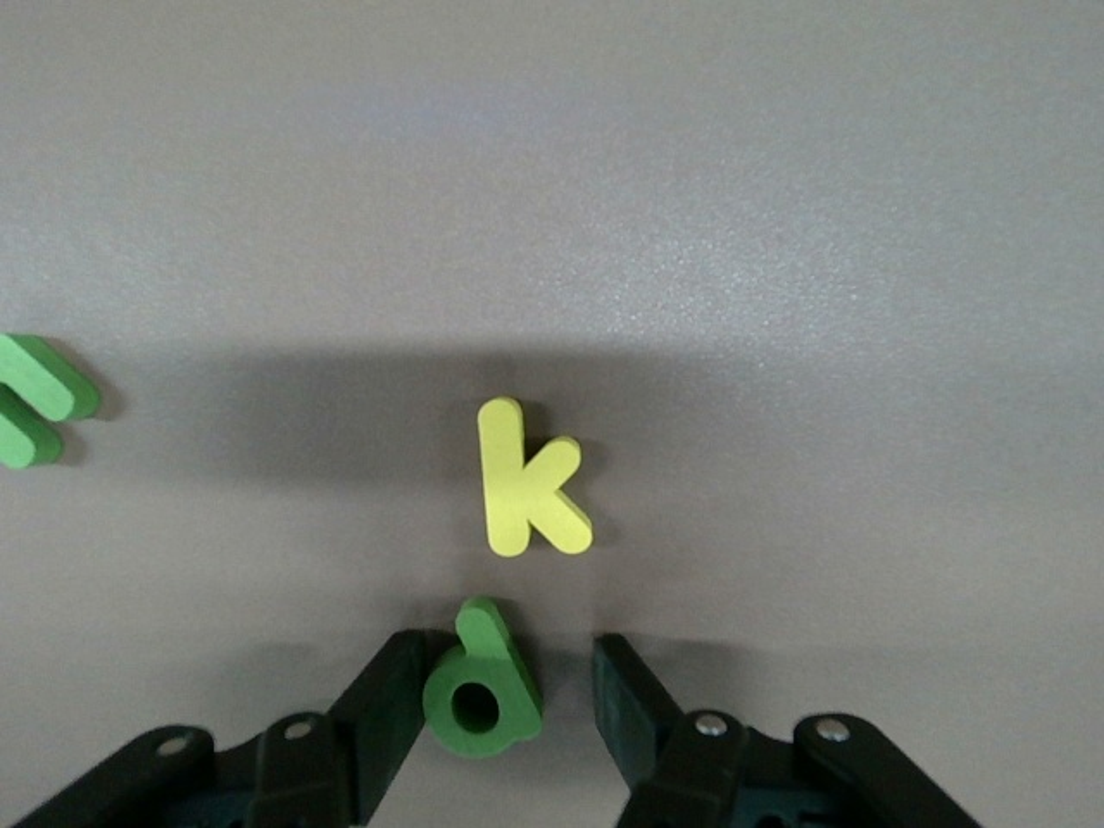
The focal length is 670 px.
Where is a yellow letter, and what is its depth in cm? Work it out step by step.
Location: (523, 495)
Endpoints: (484, 480), (575, 472)
Span in pixels = √((575 − 484)² + (480 − 472)²) = 91 px
Physical span ≈ 1.9 cm
Depth = focal length × physical span ÷ span in pixels = 670 × 1.9 ÷ 91 = 14.0 cm
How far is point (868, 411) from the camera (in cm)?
14.0
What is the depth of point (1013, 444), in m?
0.139
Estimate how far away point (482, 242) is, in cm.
14.1
